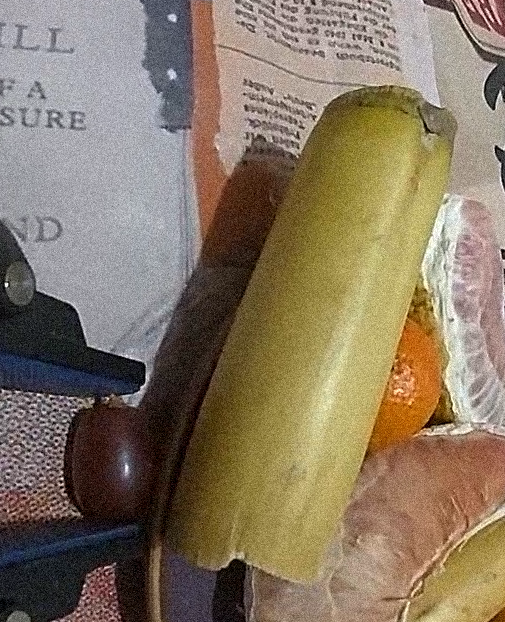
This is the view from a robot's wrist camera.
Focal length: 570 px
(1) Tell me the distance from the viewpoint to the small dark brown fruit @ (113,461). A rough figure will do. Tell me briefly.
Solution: About 11 centimeters.
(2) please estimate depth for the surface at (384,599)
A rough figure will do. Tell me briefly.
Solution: Somewhere near 12 centimeters.
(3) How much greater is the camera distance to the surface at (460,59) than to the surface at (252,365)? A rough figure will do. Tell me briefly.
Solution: Looks like 11 centimeters.
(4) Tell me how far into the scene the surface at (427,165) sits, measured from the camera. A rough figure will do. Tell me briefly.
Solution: 11 centimeters, roughly.
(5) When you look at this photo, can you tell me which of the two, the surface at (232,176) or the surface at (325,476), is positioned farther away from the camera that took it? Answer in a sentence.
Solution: The surface at (232,176) is further.
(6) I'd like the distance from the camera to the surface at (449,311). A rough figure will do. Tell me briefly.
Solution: About 16 centimeters.
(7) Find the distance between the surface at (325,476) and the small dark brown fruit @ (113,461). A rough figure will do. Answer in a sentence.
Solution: It's about 4 centimeters.
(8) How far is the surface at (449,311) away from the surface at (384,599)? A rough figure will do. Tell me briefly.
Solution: Close to 8 centimeters.
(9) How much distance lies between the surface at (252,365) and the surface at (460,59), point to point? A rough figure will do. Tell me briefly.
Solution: roughly 18 centimeters
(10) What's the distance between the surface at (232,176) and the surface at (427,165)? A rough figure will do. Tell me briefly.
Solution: roughly 5 centimeters
